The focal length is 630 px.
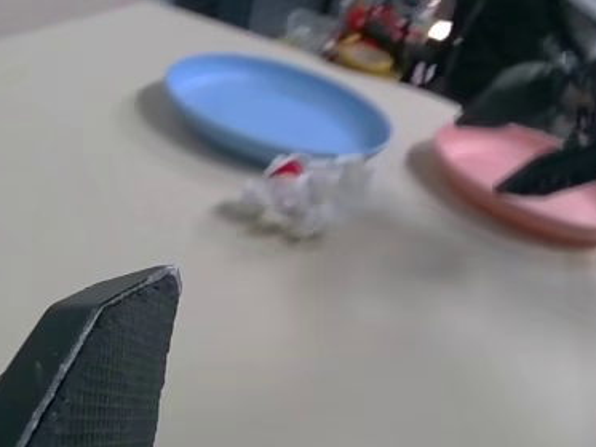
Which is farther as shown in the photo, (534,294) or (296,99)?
(296,99)

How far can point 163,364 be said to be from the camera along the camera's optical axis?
0.095 m

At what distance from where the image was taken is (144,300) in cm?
8.9

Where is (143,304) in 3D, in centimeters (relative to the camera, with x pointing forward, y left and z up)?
(8.8, 2.1, -1.1)

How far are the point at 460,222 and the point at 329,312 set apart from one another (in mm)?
171

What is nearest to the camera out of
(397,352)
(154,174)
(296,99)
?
(397,352)

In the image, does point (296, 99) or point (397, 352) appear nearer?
point (397, 352)

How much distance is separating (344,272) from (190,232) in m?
0.094

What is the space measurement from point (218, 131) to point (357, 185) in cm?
12.1

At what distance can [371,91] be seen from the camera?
67.9 centimetres

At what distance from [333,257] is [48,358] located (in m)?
0.321

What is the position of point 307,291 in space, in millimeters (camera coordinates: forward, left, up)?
(352, -6, -38)

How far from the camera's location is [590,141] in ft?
1.267

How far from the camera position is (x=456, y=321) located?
0.357 metres

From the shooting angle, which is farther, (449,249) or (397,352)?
(449,249)

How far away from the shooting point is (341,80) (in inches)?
27.01

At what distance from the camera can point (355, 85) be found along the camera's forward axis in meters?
0.689

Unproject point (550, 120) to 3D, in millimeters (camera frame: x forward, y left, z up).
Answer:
(418, -172, 70)

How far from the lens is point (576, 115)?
15.59 inches

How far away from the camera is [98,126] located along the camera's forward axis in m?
0.458

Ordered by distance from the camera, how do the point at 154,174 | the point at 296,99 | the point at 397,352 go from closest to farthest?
the point at 397,352
the point at 154,174
the point at 296,99

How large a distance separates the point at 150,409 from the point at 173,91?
0.413 meters

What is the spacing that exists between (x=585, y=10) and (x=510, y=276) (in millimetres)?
173
